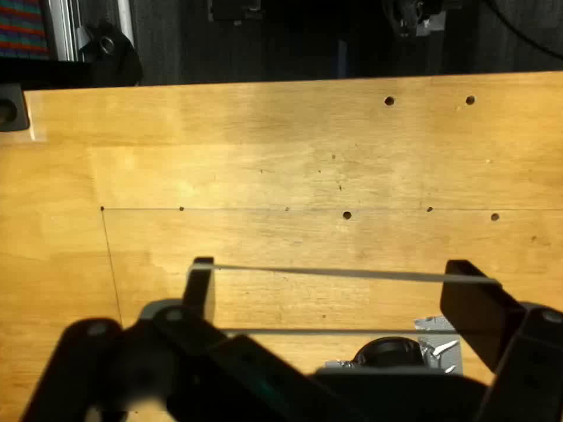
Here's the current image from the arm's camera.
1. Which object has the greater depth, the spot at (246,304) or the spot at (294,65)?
the spot at (294,65)
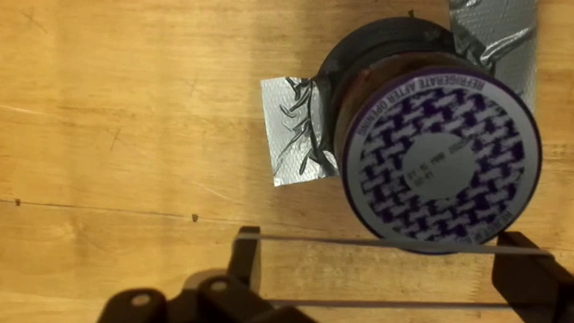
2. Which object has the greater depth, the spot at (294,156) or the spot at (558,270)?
the spot at (294,156)
